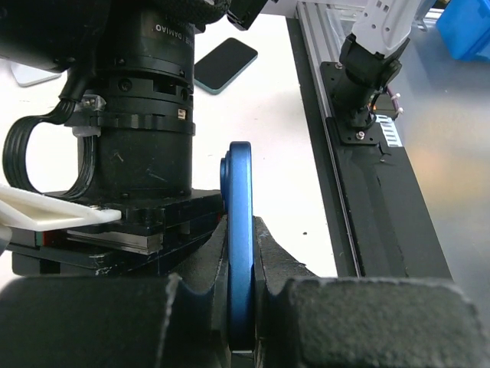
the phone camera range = 9.6 cm
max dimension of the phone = 6.8 cm
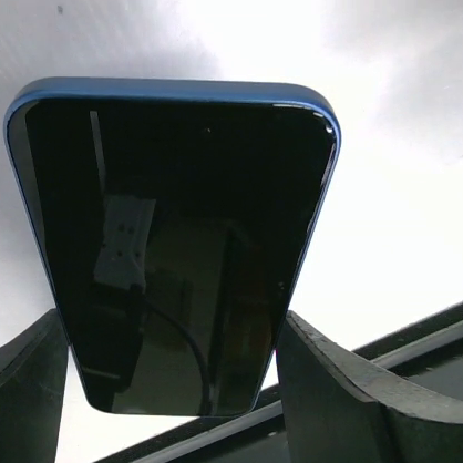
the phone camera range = 10.3 cm
